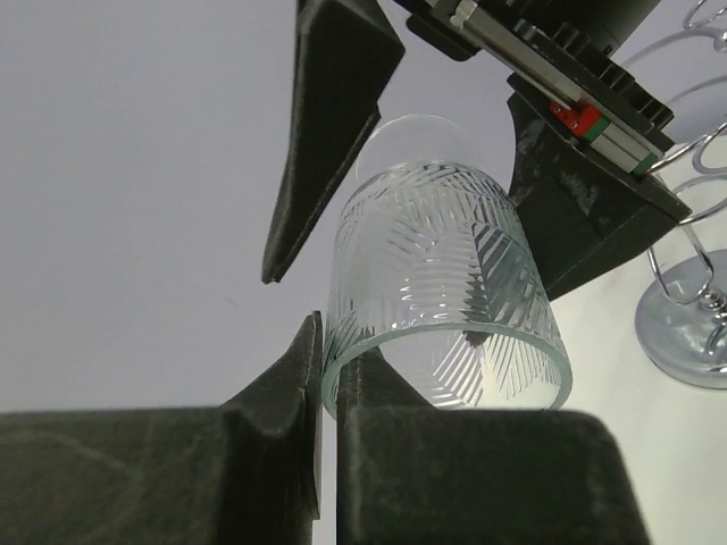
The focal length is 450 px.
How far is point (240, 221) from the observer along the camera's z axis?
1.520 ft

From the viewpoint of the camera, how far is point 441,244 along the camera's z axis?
0.122 meters

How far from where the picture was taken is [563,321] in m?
0.552

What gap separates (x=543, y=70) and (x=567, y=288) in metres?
0.079

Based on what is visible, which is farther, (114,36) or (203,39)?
(203,39)

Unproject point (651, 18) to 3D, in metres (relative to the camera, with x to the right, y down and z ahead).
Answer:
(0.342, -0.311, 0.528)

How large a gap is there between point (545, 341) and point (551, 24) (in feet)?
0.263

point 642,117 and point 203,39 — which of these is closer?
point 642,117

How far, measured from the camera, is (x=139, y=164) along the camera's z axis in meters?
0.412

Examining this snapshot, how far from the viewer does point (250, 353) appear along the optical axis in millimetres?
479

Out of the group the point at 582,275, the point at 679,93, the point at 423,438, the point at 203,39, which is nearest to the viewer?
the point at 423,438

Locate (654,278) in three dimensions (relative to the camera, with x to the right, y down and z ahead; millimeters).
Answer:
(323, 1, 493)

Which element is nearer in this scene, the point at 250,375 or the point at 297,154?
the point at 297,154

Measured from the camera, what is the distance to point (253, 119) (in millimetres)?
460

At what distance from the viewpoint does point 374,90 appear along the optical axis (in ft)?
0.330

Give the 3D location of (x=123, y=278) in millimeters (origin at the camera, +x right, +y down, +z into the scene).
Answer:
(-228, 1, 415)

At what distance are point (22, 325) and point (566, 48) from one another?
45.1cm

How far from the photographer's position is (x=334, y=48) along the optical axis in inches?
3.71

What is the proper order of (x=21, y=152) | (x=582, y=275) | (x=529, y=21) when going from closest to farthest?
(x=529, y=21) → (x=582, y=275) → (x=21, y=152)

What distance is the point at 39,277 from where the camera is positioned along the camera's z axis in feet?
1.256

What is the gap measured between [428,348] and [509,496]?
13.1 centimetres

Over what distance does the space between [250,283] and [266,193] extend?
97 millimetres

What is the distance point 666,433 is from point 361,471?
1.527ft
